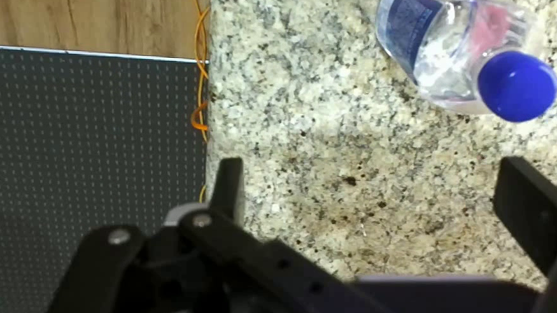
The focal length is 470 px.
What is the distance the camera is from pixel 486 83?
0.215 meters

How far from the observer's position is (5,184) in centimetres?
143.5

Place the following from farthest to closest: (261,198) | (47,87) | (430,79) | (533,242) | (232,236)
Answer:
(47,87), (261,198), (430,79), (533,242), (232,236)

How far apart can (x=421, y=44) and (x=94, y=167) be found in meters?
1.322

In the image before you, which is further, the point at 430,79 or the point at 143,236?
the point at 430,79

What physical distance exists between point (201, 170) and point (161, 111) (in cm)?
21.8

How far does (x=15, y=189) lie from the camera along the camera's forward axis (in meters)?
1.443

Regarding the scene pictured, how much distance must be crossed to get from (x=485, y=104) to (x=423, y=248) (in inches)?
11.36

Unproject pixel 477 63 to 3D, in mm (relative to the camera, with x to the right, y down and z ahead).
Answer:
(98, -46, 225)

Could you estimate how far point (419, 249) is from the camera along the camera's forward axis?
0.479 meters

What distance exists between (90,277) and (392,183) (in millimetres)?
375

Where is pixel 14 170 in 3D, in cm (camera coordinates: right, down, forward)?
(-78.7, 4.0, 141.1)

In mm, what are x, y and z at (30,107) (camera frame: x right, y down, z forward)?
(-694, -138, 1317)

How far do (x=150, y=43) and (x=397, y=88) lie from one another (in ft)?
3.248

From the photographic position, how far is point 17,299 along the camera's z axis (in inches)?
65.39

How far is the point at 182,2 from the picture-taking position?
1.200 metres

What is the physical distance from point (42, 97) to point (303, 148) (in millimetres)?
1123

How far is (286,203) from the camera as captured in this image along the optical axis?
0.450m

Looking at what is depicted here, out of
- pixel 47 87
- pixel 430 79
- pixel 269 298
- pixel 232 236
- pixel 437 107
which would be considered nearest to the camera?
pixel 269 298

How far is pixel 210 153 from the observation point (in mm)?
428

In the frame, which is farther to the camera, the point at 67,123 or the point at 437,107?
the point at 67,123

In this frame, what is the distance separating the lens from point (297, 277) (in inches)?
3.51
